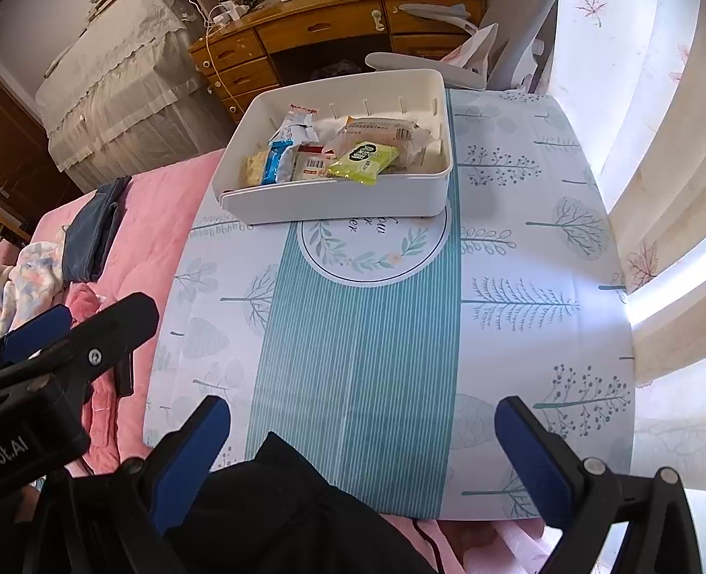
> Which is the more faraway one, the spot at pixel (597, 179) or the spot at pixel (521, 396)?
spot at pixel (597, 179)
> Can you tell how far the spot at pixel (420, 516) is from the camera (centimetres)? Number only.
25.4
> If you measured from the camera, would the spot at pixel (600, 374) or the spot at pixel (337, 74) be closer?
spot at pixel (600, 374)
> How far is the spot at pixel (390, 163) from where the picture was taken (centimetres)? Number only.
31.3
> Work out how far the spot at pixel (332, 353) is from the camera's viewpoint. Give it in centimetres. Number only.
34.6
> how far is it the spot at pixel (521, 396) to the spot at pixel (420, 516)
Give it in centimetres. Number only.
16.4
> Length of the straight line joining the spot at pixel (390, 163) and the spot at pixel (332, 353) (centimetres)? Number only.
21.5
